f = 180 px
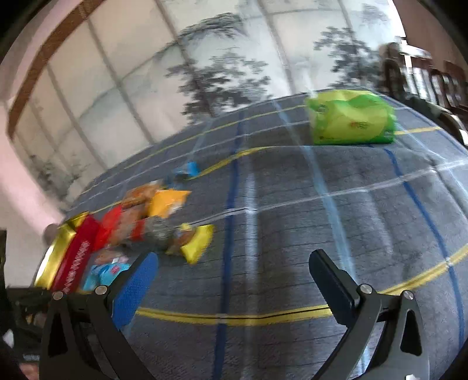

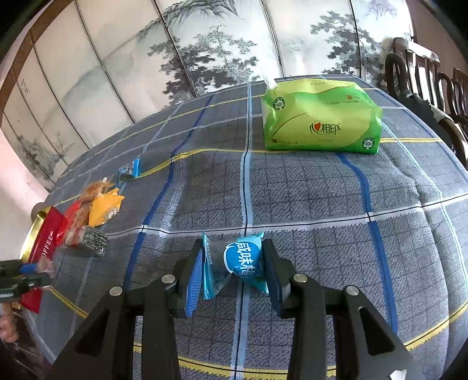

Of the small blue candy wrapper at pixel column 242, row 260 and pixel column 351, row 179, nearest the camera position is the small blue candy wrapper at pixel column 242, row 260.
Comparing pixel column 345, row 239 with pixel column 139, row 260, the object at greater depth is pixel column 139, row 260.
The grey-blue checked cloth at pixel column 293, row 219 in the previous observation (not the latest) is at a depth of 16.2 cm.
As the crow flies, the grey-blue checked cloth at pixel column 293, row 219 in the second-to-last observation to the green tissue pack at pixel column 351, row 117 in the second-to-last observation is 16.3 cm.
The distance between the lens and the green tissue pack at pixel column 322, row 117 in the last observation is 14.8 cm.
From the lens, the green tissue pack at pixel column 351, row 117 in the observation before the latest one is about 18.2 cm away.
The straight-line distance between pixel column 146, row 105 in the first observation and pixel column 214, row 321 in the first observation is 119.3 cm.
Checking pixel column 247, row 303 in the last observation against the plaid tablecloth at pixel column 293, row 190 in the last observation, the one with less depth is pixel column 247, row 303 in the last observation.
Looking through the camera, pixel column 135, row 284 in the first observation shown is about 7.5 cm away.
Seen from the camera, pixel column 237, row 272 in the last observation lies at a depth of 9.9 cm.
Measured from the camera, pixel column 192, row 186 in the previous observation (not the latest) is 27.5 cm away.
